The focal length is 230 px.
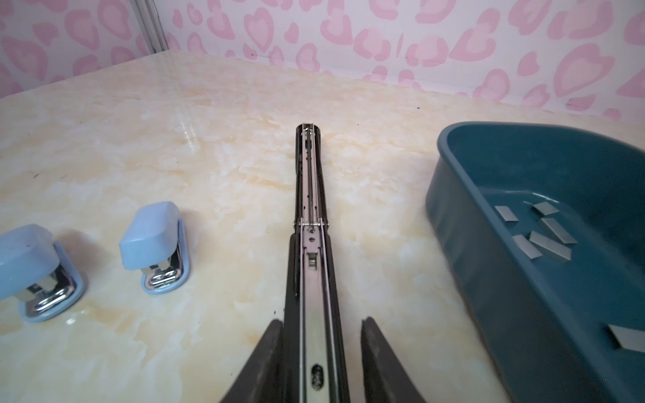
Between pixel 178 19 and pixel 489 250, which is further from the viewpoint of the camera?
pixel 178 19

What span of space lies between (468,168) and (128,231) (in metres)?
0.271

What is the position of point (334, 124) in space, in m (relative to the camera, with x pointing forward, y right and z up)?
(0.323, 0.020, 0.104)

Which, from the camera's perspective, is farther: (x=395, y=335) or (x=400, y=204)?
(x=400, y=204)

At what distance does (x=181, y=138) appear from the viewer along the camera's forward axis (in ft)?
0.915

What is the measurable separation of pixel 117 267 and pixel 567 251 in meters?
0.339

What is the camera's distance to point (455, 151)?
0.648 ft

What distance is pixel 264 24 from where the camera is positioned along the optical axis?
49.5 centimetres

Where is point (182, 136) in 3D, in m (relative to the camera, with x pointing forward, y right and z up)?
(0.282, -0.173, 0.077)

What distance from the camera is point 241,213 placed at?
200 mm

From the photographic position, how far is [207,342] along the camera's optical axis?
130 millimetres

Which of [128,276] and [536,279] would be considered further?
[128,276]

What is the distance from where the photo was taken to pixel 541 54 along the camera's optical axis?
0.390 m

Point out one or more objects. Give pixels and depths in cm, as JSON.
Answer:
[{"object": "black stapler", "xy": [311, 279], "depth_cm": 13.0}]

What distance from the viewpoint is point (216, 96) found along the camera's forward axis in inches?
14.54

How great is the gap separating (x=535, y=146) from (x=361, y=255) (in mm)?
185

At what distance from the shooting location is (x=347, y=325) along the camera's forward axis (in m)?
0.140

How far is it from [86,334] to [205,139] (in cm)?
20.9
